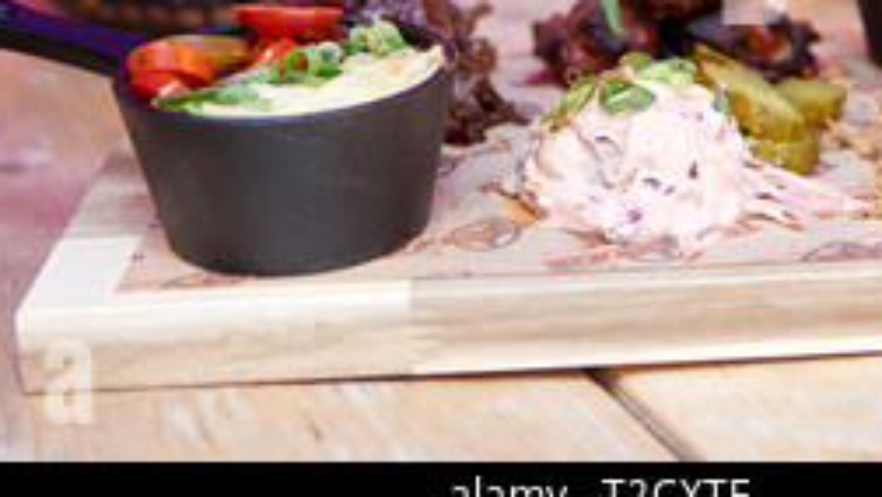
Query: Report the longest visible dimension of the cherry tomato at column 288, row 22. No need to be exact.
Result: about 3 cm
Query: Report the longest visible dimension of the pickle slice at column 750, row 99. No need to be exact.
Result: about 5 cm
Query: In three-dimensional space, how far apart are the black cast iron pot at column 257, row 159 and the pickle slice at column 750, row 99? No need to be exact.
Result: about 19 cm
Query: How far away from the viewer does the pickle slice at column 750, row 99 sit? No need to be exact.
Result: about 94 cm
